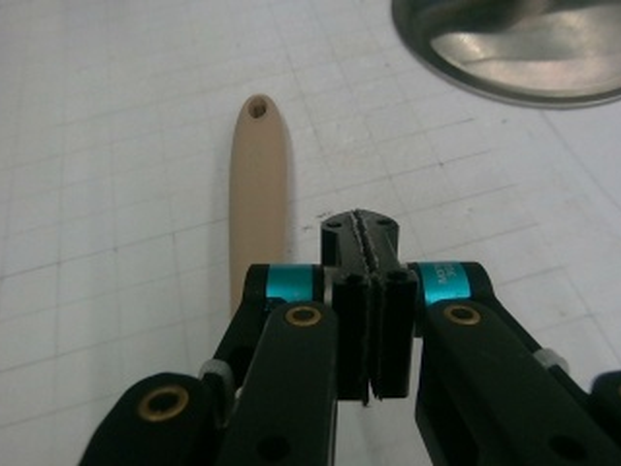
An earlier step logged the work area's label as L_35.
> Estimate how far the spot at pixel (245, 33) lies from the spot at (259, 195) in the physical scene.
Around 4.8 inches.
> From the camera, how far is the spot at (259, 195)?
6.3 inches or so.
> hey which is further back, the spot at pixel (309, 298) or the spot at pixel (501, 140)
It would be the spot at pixel (501, 140).
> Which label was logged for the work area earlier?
L_35
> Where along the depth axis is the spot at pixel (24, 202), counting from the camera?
It's 7.4 inches away.
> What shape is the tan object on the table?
It is long and narrow with a rounded, tapered end.
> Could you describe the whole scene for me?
A black robotic gripper with its jaws closed reaches over a white surface marked with faint grid lines. A tan handle-like piece lies partly behind the gripper, and part of a shiny, rounded metal object shows in the top right corner.
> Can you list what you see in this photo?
I see a black gripper with teal bands, a tan handle-like object, part of a shiny metal item, and a white surface with grid lines.
